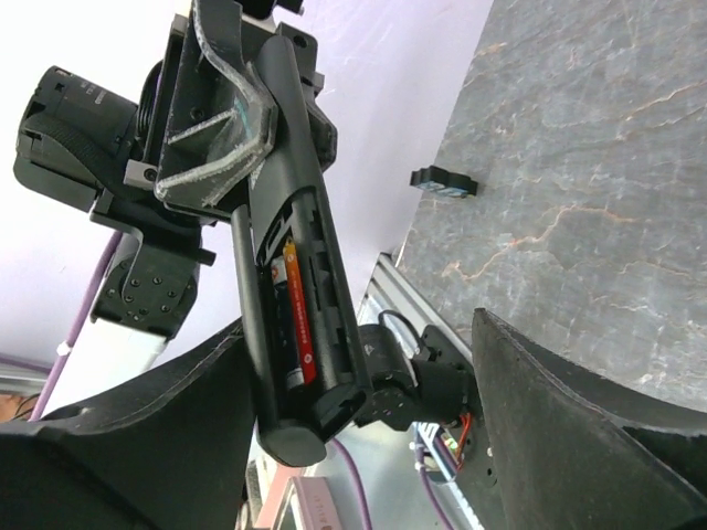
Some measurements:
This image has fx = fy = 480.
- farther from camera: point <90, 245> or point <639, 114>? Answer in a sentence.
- The farther one is point <90, 245>.
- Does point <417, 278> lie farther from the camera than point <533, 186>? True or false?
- True
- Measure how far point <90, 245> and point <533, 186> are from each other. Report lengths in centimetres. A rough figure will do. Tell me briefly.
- Roughly 56 cm.
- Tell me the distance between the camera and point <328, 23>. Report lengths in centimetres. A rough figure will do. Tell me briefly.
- Close to 61 cm.
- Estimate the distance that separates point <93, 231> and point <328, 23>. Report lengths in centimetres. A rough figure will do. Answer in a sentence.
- That's roughly 41 cm.
